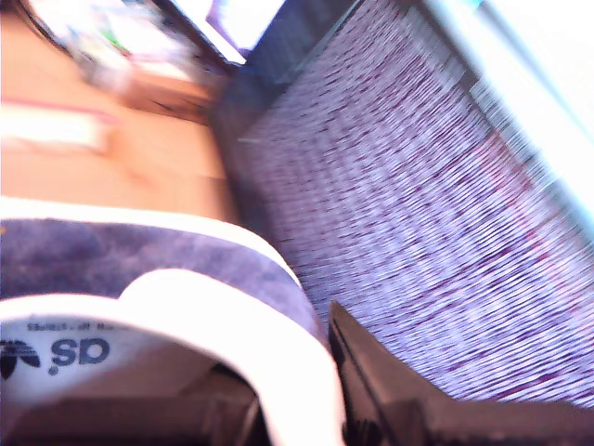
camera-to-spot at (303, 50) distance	40.0 cm
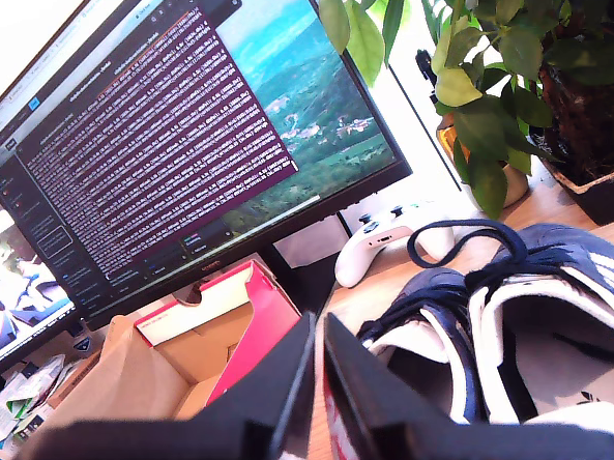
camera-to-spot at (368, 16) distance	47.6 cm
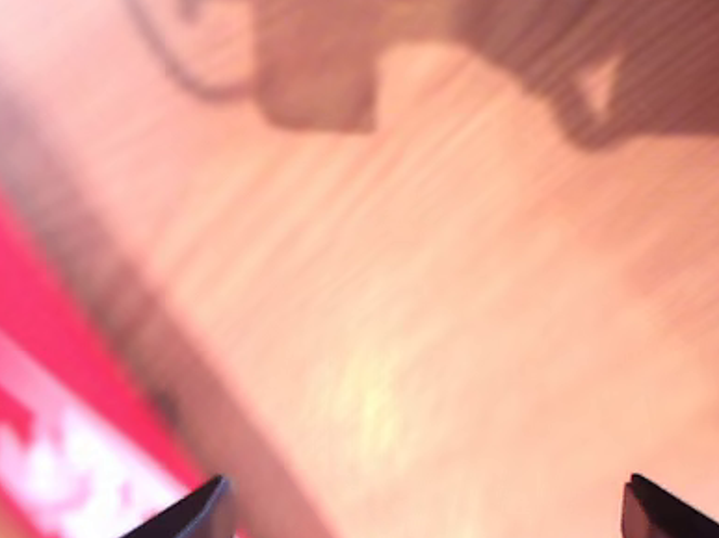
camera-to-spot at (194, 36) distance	24.7 cm
